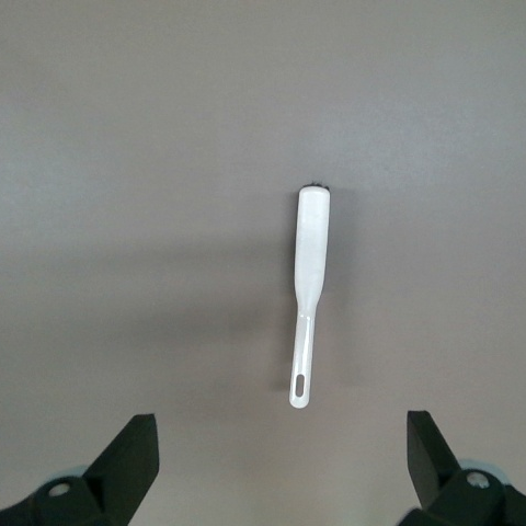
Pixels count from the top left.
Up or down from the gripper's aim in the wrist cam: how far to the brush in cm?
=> Jog 0.3 centimeters up.
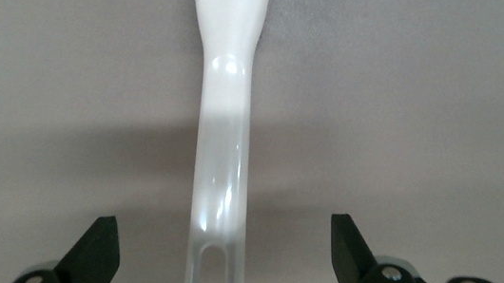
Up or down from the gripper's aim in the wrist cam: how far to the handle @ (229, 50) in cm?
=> Jog 7.6 centimeters up.
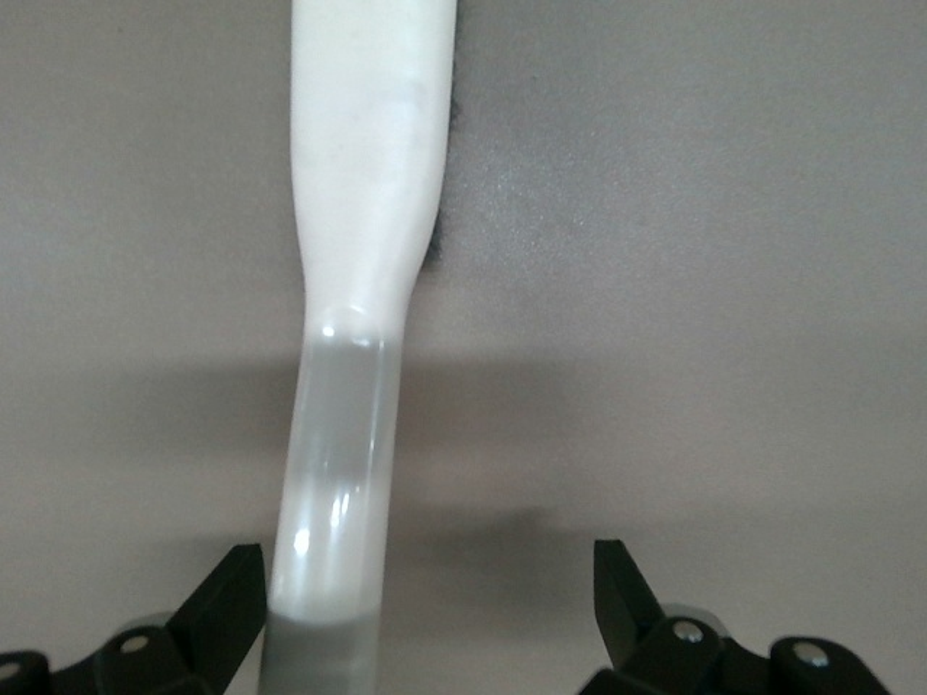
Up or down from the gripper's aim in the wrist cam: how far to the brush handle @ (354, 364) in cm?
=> Jog 6.0 centimeters up.
